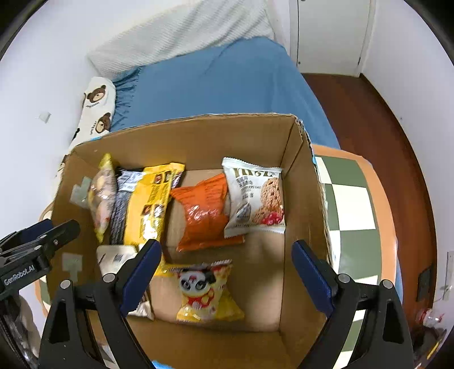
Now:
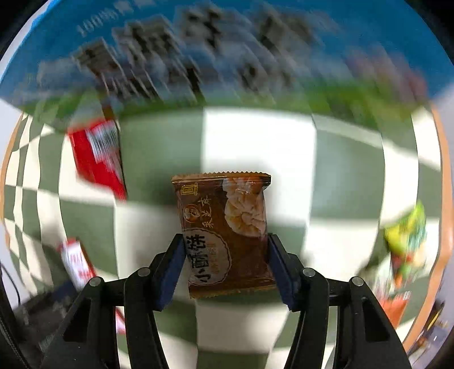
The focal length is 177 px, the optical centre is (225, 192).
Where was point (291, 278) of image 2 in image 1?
on the gripper
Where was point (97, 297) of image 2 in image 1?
on the gripper
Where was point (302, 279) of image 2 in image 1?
on the gripper
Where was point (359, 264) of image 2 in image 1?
out of view
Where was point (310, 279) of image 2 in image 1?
on the gripper
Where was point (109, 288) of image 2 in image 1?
on the gripper
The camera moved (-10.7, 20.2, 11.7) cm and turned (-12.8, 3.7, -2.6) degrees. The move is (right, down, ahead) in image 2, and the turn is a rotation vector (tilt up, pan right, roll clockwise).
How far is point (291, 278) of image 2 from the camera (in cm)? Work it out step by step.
Match in image 1: it moves with the camera, so can't triangulate
Depth ≈ 6.9 cm
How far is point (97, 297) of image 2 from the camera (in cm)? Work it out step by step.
Match in image 1: it moves with the camera, so can't triangulate
Depth ≈ 4.8 cm
